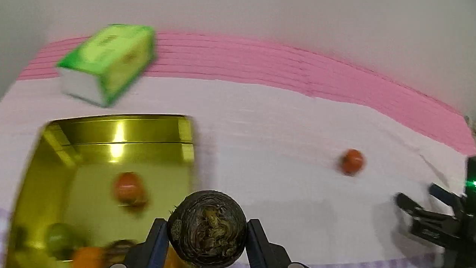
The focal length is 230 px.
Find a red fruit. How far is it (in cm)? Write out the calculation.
Location: (130, 189)
Opposite edges: (114, 198), (144, 186)
Apparent span = sqrt((144 - 114)^2 + (198 - 186)^2) = 32 px
Actual span: about 3.0 cm
Distance = focal length * actual span / apparent span = 230 * 3.0 / 32 = 21.6 cm
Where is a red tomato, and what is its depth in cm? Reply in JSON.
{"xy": [352, 161], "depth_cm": 24.0}
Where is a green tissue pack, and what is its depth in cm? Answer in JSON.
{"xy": [109, 62], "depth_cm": 25.6}
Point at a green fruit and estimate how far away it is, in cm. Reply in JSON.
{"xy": [58, 238], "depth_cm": 16.7}
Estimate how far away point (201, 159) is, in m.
0.255
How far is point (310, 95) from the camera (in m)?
0.324
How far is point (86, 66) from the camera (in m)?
0.247
